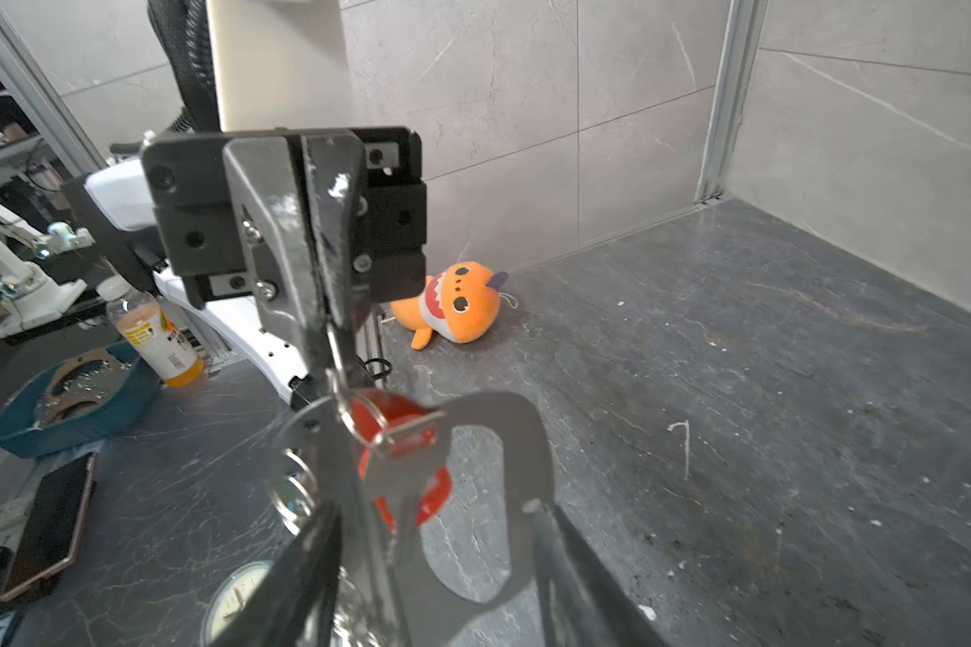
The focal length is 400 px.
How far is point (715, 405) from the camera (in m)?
0.463
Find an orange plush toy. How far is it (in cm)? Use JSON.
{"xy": [449, 306], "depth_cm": 58.4}
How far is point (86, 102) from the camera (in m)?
0.534
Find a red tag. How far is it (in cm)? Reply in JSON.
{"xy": [435, 500], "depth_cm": 10.1}
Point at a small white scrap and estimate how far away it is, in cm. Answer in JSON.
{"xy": [686, 447], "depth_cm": 43.5}
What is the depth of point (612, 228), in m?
0.839
